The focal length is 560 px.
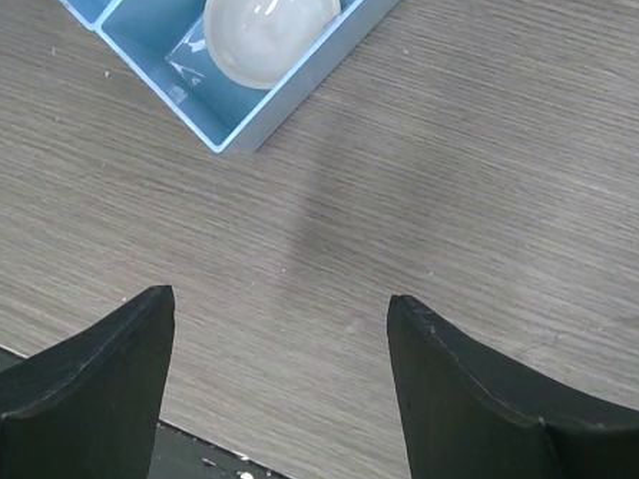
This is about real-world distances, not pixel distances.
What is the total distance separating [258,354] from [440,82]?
0.170 metres

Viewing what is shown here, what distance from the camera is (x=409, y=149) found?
28.5cm

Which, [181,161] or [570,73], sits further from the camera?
[181,161]

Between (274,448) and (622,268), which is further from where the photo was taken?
(274,448)

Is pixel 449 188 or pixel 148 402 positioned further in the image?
pixel 449 188

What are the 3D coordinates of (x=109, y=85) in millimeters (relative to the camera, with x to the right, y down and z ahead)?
(-115, -84, 300)

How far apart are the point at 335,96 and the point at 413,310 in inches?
7.23

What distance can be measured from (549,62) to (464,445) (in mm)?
236

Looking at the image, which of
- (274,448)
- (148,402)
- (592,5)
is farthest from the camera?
(274,448)

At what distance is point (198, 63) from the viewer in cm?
28.8

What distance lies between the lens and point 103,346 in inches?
3.91

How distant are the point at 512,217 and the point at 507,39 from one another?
0.282 feet

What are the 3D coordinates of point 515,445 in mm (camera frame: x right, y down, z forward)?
(23, 25, 68)

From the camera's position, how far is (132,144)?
302 millimetres

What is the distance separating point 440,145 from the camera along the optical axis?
283 mm

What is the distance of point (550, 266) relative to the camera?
11.08 inches

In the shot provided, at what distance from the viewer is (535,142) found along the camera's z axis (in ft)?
0.909

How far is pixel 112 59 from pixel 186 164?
0.071m

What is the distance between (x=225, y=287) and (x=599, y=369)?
0.636 ft

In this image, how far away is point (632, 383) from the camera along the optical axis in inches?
11.10

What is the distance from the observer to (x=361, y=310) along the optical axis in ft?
0.967

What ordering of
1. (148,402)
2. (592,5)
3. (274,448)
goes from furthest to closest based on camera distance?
(274,448) → (592,5) → (148,402)

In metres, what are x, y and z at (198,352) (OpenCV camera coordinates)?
(-0.067, 0.062, 0.308)
